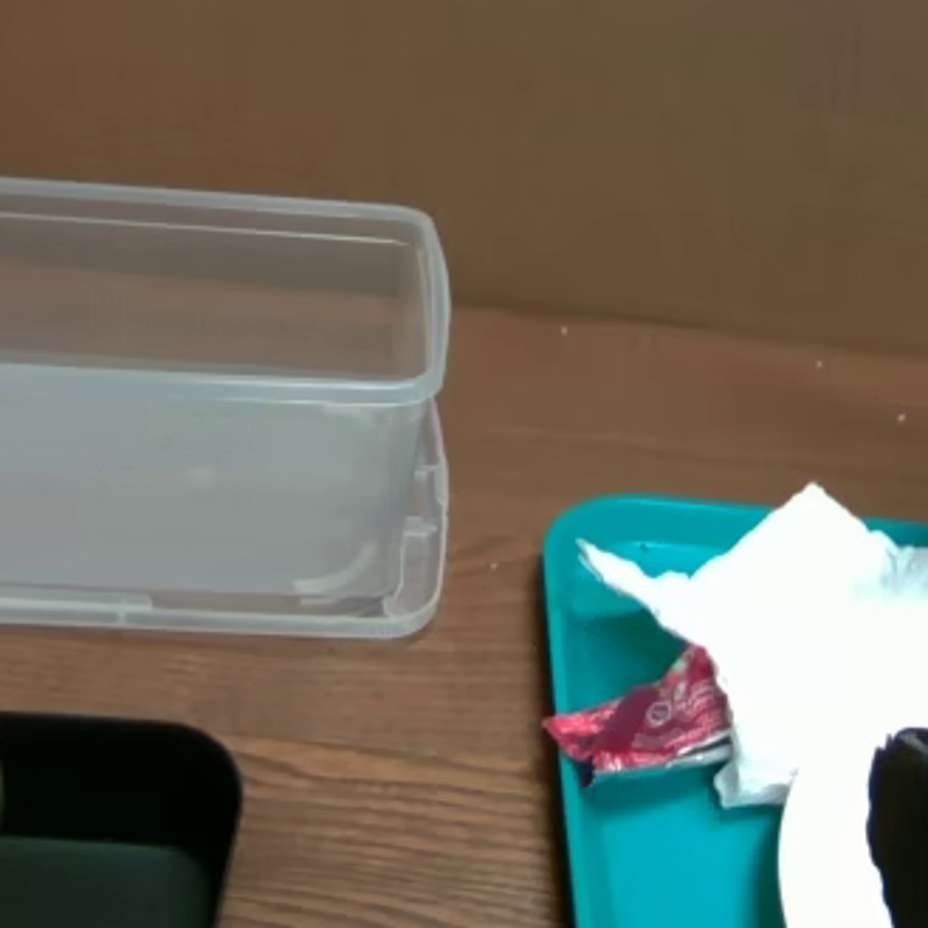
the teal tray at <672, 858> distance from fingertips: 207 mm.
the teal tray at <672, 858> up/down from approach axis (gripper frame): Down: 157 mm.
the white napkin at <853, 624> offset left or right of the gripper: Right: 152 mm.
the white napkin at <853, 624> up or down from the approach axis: Down.
